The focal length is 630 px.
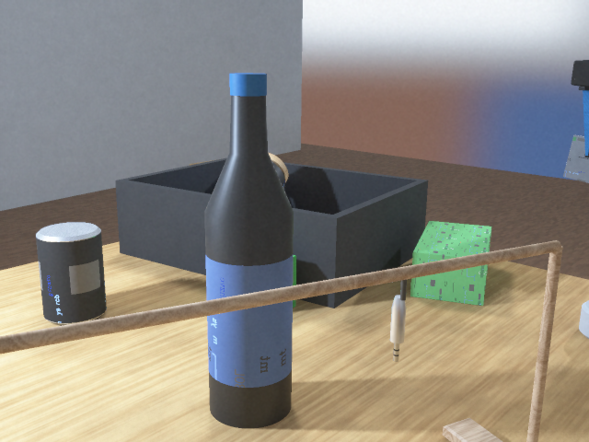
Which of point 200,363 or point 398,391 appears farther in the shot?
point 200,363

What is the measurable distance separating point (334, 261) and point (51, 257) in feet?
1.110

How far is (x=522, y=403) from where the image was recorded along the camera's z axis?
1.953 ft

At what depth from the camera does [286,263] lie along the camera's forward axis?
53.1cm

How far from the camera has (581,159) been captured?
108.6cm

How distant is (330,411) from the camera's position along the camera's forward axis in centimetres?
57.9

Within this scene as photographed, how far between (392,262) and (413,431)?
42.0cm

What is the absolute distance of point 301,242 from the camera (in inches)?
32.18

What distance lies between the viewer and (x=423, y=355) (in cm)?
68.7

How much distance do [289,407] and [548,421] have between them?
0.233 meters

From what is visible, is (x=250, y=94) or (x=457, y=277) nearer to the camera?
(x=250, y=94)

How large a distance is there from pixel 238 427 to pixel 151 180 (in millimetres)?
577

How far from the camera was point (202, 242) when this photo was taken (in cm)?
91.5

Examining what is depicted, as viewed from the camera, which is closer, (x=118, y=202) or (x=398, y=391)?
(x=398, y=391)

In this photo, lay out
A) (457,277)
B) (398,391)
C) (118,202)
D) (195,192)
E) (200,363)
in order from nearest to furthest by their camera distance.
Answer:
(398,391)
(200,363)
(457,277)
(195,192)
(118,202)

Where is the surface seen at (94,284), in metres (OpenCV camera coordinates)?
(-0.239, 0.075, 0.753)

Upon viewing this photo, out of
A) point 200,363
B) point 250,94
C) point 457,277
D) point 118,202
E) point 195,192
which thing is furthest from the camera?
point 118,202

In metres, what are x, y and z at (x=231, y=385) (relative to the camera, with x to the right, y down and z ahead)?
(-0.054, 0.141, 0.543)

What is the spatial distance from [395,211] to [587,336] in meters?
0.313

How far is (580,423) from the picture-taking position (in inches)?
22.24

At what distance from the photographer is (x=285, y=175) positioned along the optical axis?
1040 mm

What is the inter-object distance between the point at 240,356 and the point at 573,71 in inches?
30.71

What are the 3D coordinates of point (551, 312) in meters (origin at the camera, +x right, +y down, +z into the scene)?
(0.179, 0.064, 0.439)
